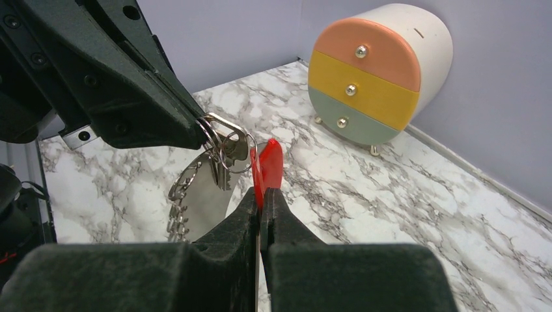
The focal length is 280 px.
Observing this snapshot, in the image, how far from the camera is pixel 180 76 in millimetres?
747

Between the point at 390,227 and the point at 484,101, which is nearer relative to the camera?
the point at 390,227

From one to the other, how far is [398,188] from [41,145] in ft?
2.41

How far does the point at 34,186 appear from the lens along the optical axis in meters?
0.48

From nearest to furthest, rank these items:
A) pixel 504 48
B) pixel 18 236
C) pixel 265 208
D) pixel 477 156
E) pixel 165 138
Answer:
pixel 265 208 < pixel 165 138 < pixel 18 236 < pixel 504 48 < pixel 477 156

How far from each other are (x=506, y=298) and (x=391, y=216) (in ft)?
0.62

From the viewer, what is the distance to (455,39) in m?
0.54

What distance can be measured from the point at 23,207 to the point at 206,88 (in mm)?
500

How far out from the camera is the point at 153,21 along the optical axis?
24.78 inches

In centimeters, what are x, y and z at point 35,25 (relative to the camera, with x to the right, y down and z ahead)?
(-11.6, -6.3, 13.3)

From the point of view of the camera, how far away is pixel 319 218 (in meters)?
0.49

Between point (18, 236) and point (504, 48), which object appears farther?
point (504, 48)

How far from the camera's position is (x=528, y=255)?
1.481 ft

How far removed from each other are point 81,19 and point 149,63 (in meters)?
0.04

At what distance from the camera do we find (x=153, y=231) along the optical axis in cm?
45.7

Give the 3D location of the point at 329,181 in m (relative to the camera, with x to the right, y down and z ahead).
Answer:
(0.098, 0.046, 0.546)

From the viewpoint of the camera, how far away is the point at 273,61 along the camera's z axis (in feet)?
2.95

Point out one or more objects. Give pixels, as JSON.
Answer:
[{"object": "keyring", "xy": [236, 154]}, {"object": "silver keys", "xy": [224, 133]}, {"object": "red tag", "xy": [270, 166]}]
